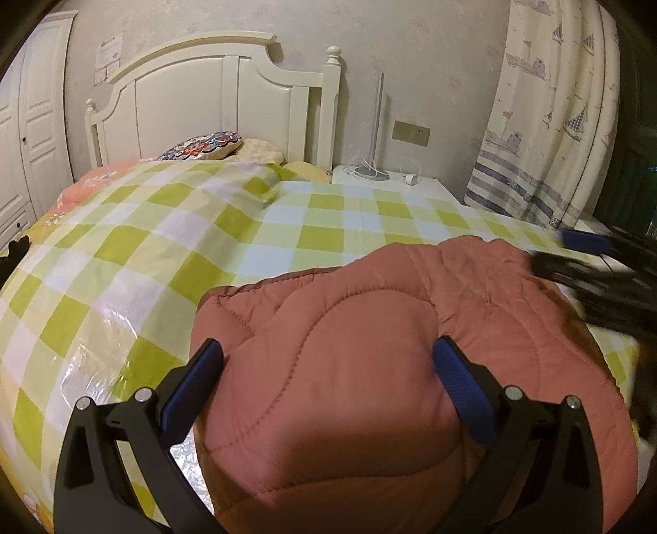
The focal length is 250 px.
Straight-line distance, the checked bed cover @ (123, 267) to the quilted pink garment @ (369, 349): 24 cm.
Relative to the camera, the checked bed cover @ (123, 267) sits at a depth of 19 cm.
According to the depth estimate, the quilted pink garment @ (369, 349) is 10 cm from the camera.
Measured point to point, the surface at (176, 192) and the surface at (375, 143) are 97 cm apart.
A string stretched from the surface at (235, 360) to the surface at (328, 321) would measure 5 cm.
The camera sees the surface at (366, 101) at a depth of 92 cm.
